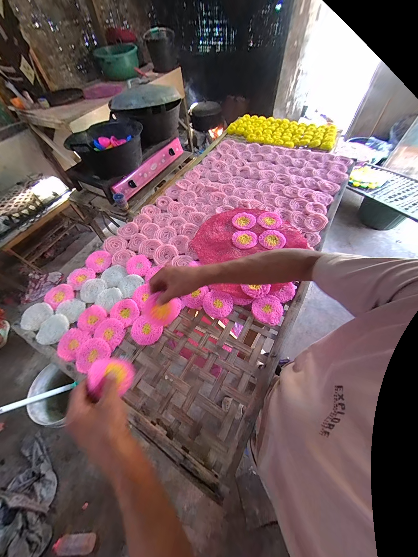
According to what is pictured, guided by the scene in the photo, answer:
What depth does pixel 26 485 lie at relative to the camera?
97.0 centimetres

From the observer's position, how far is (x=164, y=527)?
0.239 m

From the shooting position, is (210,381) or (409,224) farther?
(409,224)

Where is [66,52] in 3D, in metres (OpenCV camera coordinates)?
(-1.101, -1.745, 1.454)

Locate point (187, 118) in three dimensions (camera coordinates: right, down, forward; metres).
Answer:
(-0.243, -1.810, 2.130)

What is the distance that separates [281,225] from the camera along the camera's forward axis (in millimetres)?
600

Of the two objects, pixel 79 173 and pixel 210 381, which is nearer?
pixel 210 381

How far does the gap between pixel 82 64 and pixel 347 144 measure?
7.446ft

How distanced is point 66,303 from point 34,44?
201.7 centimetres

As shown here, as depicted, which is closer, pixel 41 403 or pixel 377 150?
pixel 41 403

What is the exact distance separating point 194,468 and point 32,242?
7.295 feet

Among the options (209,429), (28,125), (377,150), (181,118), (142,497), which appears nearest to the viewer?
(142,497)

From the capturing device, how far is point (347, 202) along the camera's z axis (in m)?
1.500

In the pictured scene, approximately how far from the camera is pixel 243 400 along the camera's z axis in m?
0.389

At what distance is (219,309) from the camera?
0.486 m

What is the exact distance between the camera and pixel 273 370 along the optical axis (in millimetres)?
407

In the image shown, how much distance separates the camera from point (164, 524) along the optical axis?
0.791 ft

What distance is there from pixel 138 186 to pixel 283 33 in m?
1.544

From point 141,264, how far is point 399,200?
71.15 inches

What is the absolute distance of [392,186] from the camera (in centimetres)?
141.4

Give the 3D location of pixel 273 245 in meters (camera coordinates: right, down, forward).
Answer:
(0.192, -0.100, 0.566)

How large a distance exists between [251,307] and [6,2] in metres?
2.239

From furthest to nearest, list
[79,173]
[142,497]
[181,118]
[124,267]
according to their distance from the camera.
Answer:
[181,118]
[79,173]
[124,267]
[142,497]
